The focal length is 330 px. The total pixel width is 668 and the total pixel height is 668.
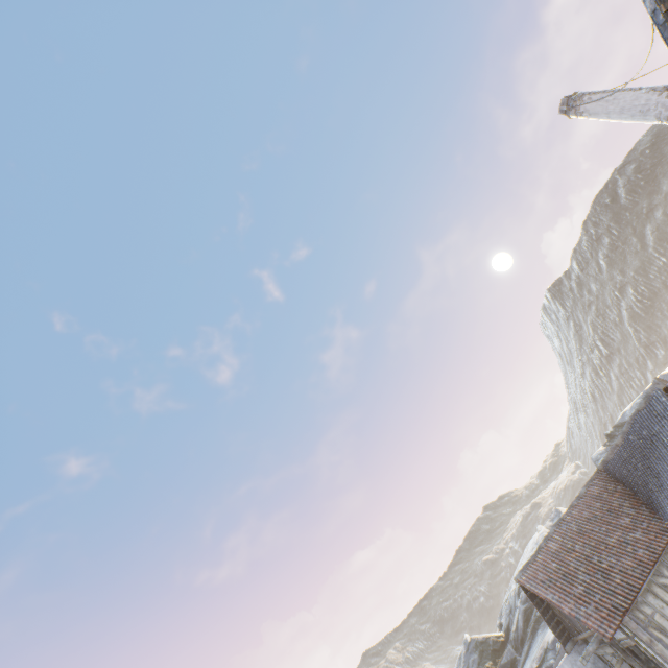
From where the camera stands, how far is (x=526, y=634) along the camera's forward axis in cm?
2669

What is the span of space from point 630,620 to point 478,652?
2357cm

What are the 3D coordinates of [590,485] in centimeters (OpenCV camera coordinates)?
(1374, 814, 1791)

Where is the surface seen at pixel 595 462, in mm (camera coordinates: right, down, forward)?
(24769, 12211, 31641)

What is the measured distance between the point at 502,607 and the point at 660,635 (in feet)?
96.5

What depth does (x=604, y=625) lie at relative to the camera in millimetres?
12281

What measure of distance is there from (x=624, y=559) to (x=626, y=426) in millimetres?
5580

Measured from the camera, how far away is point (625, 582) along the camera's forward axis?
13.0 metres

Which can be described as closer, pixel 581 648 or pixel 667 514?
pixel 667 514

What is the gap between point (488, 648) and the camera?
28875mm

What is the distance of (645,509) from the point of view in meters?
15.0

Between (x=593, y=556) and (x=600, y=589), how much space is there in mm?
1495

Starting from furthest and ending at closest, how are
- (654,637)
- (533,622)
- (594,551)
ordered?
(533,622) → (594,551) → (654,637)

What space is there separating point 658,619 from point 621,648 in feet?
7.85

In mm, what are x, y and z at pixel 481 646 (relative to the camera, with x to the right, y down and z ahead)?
(12817, 27128, 28984)

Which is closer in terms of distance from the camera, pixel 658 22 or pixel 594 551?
pixel 658 22

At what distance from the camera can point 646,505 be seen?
15156 mm

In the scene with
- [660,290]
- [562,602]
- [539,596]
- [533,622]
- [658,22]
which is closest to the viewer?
[658,22]

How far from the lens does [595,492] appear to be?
17.4m

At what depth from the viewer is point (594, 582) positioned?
13.7 m

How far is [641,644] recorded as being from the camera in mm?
12133

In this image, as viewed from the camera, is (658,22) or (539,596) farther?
(539,596)

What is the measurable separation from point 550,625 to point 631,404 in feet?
76.0
